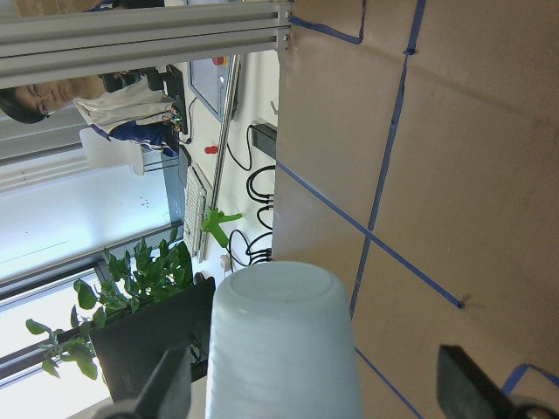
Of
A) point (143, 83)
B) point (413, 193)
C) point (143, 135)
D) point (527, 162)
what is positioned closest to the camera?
point (527, 162)

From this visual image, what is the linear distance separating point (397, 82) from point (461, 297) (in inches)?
10.30

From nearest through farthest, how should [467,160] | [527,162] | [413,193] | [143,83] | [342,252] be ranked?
1. [527,162]
2. [467,160]
3. [413,193]
4. [342,252]
5. [143,83]

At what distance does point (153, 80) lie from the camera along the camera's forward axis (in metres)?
1.169

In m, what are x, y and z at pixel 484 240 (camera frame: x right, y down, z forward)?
(0.215, 0.033, 0.430)

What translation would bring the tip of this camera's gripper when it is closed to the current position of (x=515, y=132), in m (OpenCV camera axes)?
(0.201, -0.128, 0.208)

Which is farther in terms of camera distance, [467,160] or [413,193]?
[413,193]

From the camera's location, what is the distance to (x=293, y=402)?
15.0cm

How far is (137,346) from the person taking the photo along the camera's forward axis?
100.8 cm

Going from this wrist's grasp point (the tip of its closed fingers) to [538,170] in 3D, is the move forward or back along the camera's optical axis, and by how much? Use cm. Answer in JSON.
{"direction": "forward", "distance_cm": 20.2}

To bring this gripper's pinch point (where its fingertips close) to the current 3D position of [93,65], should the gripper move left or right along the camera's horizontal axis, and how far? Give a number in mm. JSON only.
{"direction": "left", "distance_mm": 220}

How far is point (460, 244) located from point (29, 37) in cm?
50.8

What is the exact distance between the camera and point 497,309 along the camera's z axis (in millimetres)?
444

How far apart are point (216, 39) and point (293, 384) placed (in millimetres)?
468

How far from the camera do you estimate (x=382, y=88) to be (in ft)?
1.579

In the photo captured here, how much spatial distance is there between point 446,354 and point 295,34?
20.80 inches

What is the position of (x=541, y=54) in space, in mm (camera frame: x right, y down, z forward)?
(214, -127, 331)

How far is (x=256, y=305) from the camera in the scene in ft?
0.514

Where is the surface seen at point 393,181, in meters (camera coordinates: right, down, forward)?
(0.141, -0.036, 0.511)

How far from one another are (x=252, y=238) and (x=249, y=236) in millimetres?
14

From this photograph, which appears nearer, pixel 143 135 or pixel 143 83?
pixel 143 83

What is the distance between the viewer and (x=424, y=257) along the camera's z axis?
509 mm

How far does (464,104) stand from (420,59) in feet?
0.224

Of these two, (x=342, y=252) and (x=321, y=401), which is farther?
(x=342, y=252)

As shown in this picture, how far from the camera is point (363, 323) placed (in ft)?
2.187

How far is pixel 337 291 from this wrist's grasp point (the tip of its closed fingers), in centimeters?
2.7

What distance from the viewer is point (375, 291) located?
0.614 m
